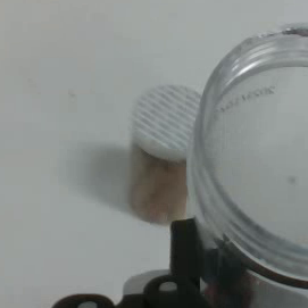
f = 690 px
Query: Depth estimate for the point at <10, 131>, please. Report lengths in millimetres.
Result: The depth is 657 millimetres.
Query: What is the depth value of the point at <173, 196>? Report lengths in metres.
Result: The camera is 0.568 metres from the point at <173, 196>.
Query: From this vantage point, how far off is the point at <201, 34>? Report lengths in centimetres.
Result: Somewhere near 74.6 centimetres.
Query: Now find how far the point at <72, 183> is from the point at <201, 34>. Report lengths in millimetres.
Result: About 234 millimetres, straight-line.
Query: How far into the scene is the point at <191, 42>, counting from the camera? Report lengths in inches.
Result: The point at <191, 42> sits about 29.1 inches away.
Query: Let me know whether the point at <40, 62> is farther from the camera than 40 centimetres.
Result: Yes
